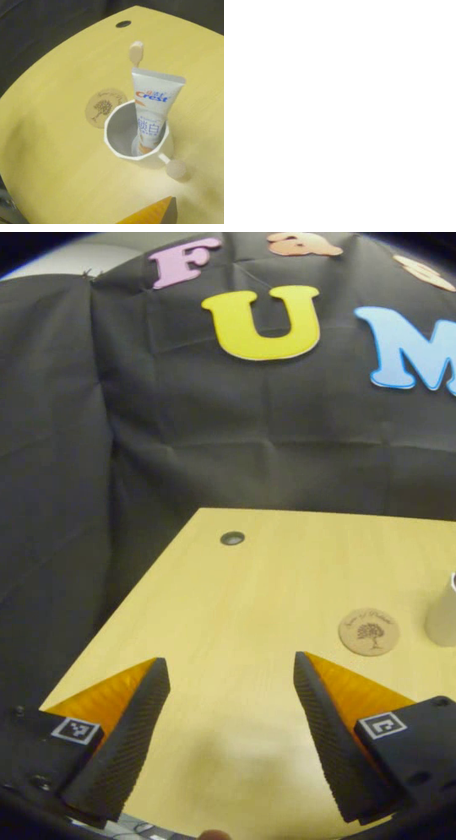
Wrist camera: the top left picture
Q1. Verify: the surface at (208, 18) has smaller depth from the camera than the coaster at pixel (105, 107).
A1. No.

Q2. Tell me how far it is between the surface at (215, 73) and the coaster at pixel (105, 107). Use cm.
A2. Approximately 25.3 centimeters.

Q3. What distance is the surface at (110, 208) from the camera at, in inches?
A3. Approximately 10.0 inches.

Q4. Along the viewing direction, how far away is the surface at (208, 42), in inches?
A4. Approximately 15.0 inches.

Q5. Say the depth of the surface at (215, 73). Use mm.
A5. Approximately 322 millimeters.

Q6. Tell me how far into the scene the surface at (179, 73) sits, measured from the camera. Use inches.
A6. Approximately 13.8 inches.

